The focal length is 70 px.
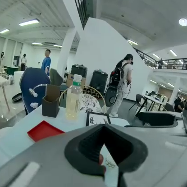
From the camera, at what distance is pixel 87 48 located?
104.17 inches

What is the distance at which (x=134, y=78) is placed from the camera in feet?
9.846

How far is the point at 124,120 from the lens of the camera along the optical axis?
45.9 centimetres

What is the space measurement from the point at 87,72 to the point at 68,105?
2.627 metres

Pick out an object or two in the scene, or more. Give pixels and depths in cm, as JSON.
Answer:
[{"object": "red tray", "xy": [44, 130], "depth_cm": 24.8}]

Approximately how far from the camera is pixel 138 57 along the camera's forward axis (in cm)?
268.2

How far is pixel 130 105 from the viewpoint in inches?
109.94

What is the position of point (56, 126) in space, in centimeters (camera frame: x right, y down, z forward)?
(-18.2, 15.9, 30.1)

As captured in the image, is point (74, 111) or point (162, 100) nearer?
point (74, 111)

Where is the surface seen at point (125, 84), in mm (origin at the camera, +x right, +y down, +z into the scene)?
(678, -181, 1336)

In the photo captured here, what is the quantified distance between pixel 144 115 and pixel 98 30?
368.0 cm

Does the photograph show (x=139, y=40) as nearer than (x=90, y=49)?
No

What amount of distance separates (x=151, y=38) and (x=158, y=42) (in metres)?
0.600

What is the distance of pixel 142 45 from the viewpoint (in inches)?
150.28

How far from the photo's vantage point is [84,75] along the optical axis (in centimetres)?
249.2

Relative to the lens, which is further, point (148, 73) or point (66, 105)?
point (148, 73)

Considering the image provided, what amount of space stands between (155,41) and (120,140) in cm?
661.2

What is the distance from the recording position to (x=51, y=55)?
4091mm
